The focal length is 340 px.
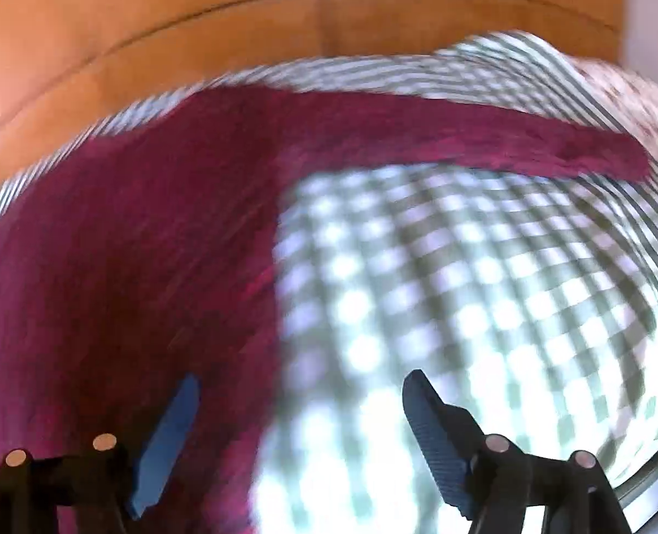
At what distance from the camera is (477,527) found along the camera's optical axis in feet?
0.149

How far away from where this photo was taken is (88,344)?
0.183 m

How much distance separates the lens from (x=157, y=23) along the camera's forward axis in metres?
0.409

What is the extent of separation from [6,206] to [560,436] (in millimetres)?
758

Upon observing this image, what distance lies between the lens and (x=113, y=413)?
15.5cm

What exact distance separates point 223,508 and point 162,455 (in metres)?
0.085

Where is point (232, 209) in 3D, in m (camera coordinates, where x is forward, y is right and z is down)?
(0.244, -0.070, -0.043)

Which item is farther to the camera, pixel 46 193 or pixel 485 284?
pixel 46 193

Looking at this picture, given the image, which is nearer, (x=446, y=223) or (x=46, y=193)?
(x=446, y=223)

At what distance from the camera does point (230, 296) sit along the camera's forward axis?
0.200m

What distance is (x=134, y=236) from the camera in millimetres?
239

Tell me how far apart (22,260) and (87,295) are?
0.142 metres

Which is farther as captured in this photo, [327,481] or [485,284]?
[485,284]

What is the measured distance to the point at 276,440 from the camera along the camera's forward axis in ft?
0.479

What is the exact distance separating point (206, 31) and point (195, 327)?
20.14 inches

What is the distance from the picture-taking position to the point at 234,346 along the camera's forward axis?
7.04 inches

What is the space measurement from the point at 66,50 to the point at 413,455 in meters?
0.723

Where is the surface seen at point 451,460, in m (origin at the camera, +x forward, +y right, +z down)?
(0.070, 0.031, 0.045)

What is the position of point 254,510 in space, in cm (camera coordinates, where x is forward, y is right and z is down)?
(12.6, -3.2, 11.0)

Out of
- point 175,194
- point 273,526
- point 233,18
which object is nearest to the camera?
point 273,526

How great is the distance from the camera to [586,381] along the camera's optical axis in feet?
0.463

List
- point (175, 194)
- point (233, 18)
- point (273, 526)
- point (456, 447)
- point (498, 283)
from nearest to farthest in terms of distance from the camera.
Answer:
point (456, 447) < point (273, 526) < point (498, 283) < point (175, 194) < point (233, 18)

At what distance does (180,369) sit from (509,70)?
1.812 ft
